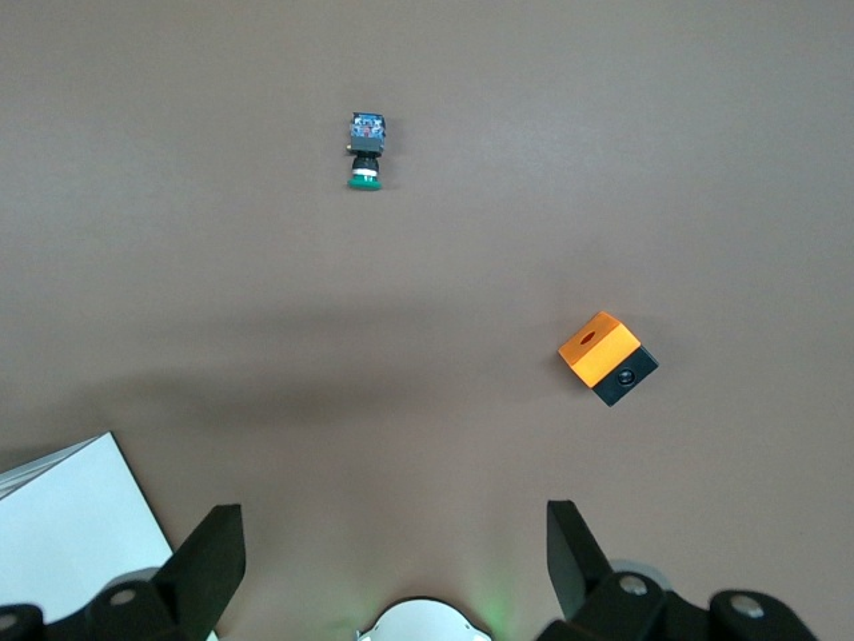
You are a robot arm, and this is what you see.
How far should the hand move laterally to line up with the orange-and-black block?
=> 207 mm to the right
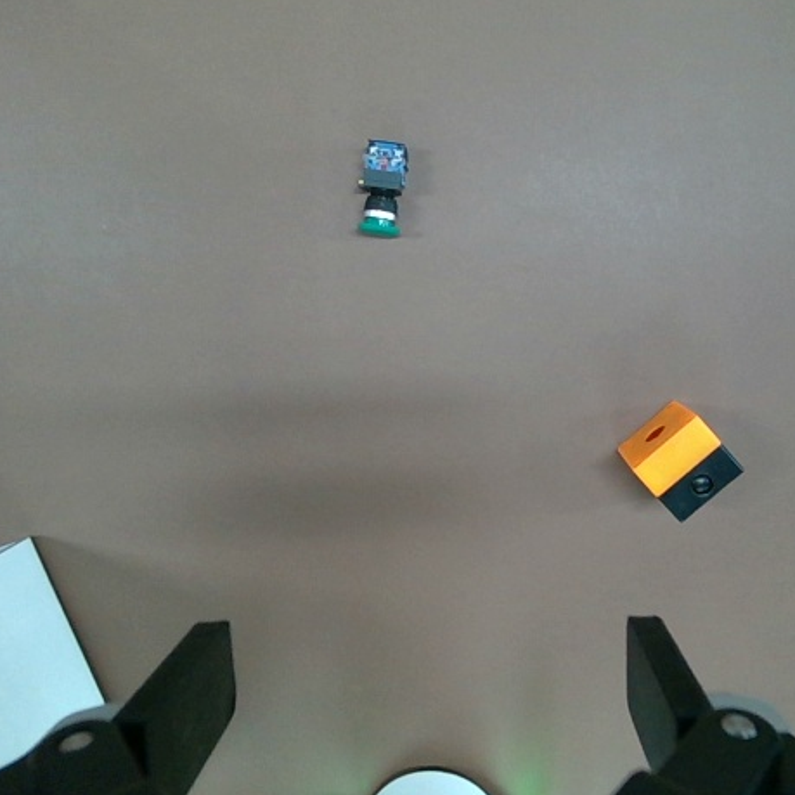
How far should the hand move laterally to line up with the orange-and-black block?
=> 182 mm to the right
